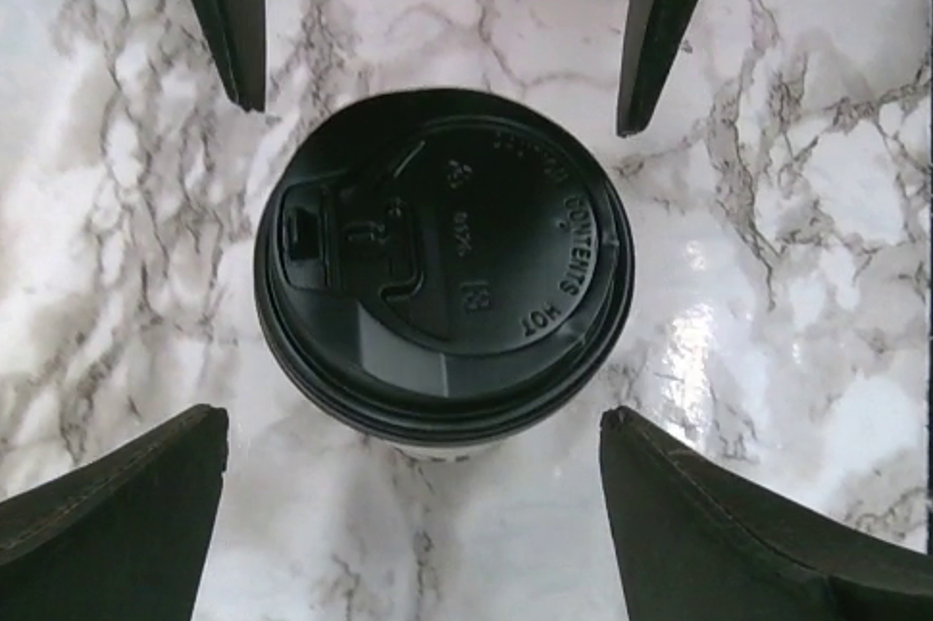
How far is it, along the gripper's heading, from the fingertips to the lid, in centimetres? Answer: 3.7 cm forward.
Determine whether the gripper is lined up with the lid to a tolerance of 2.4 cm. Reply YES or NO. Answer: YES
